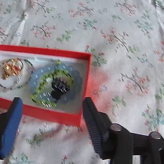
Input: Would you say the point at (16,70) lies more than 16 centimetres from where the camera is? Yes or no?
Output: Yes
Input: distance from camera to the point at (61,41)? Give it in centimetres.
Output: 27.4 centimetres
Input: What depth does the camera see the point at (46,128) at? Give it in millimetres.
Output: 200 millimetres
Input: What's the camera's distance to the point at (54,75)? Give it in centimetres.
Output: 19.5 centimetres
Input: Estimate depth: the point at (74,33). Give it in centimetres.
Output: 28.2 centimetres
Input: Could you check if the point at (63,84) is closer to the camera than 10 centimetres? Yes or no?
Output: No
